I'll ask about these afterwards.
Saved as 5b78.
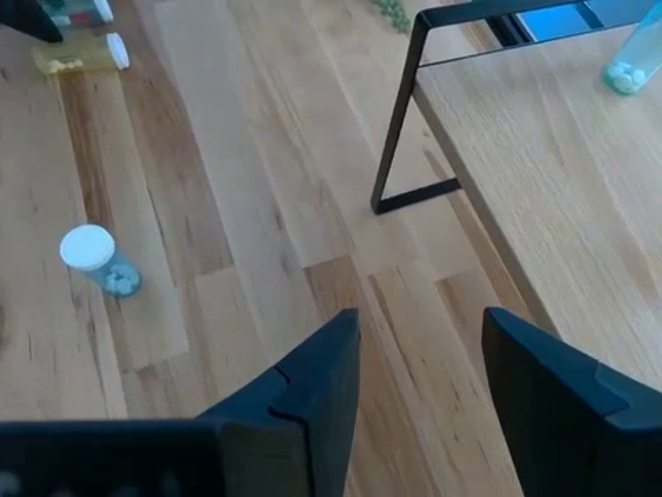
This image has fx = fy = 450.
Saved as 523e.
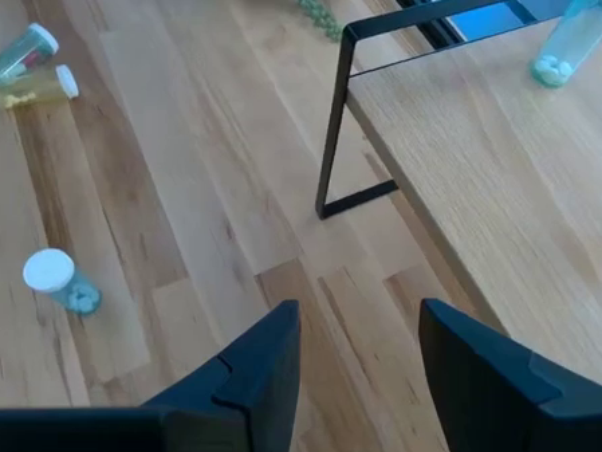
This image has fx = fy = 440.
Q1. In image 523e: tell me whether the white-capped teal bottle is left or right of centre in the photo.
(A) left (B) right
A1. B

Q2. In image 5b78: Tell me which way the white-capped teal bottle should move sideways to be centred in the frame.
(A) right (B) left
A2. A

